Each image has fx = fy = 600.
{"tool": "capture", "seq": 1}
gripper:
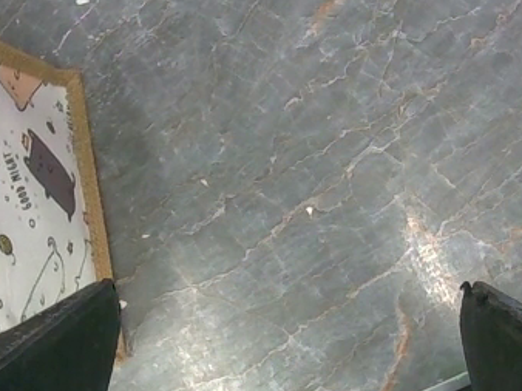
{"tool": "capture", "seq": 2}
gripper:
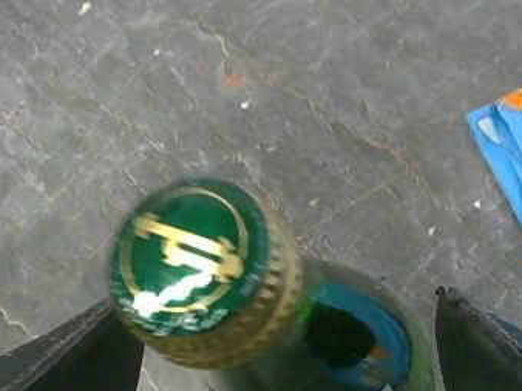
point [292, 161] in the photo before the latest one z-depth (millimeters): 435
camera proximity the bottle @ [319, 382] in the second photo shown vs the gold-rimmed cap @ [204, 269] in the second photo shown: gold-rimmed cap
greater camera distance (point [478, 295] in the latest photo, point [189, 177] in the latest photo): point [189, 177] in the latest photo
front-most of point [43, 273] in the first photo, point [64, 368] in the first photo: point [64, 368] in the first photo
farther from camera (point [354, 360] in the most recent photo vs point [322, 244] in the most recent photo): point [322, 244] in the most recent photo
